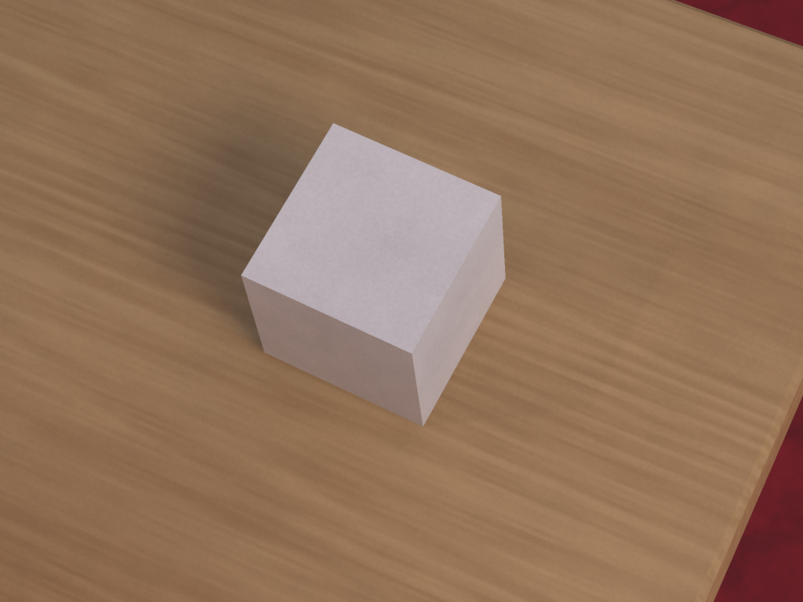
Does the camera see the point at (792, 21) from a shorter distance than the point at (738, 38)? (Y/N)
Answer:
N
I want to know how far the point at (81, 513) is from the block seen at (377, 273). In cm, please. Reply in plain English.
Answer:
Estimated: 8.8 cm.
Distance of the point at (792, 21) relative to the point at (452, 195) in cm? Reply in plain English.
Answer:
They're about 119.9 cm apart.
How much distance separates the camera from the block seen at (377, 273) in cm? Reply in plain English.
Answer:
Looks like 46.7 cm.
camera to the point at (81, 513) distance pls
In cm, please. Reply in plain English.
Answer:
Around 49.2 cm.
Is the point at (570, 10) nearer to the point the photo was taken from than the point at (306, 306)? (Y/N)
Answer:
N
